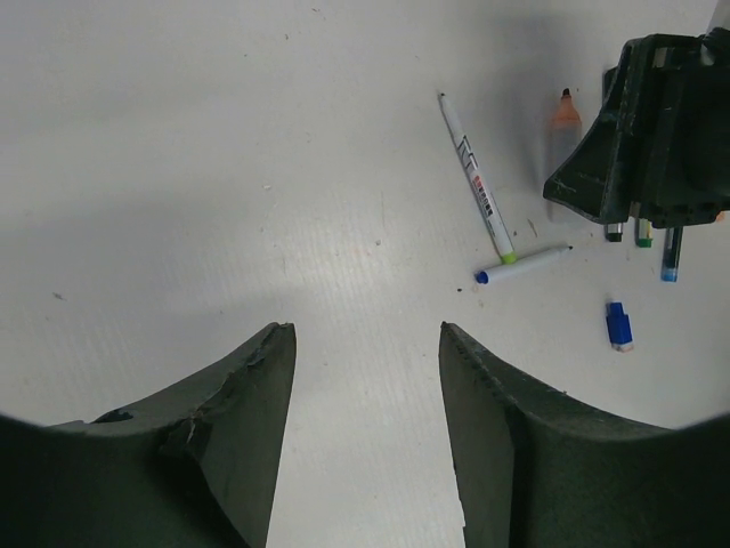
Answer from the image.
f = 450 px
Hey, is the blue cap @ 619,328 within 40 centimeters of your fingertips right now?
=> yes
